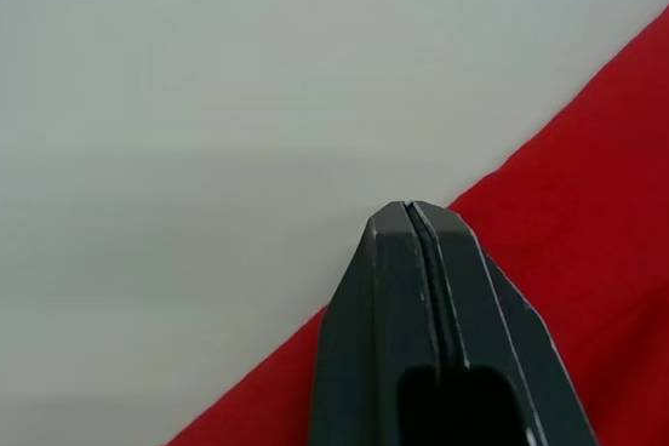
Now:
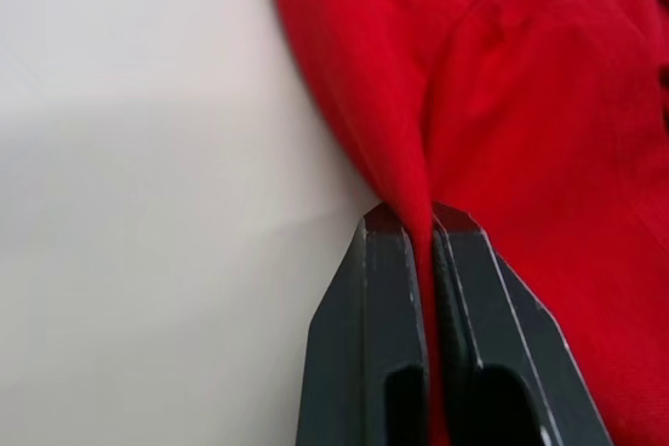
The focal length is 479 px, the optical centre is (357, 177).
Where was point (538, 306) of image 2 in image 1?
on the gripper
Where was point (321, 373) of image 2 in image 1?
on the gripper
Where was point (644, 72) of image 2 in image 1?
out of view
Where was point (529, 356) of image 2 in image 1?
on the gripper
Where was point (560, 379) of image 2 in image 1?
on the gripper
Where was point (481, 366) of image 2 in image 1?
on the gripper
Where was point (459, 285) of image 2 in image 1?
on the gripper
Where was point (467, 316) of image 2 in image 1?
on the gripper
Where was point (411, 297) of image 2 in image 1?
on the gripper
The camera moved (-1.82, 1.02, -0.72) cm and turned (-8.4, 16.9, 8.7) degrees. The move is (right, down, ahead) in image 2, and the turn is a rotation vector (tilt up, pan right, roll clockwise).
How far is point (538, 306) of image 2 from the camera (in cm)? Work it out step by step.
In image 1: it moves with the camera, so can't triangulate
Depth by eye ≈ 6.5 cm
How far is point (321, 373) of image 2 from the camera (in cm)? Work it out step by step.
In image 1: it moves with the camera, so can't triangulate
Depth by eye ≈ 5.8 cm
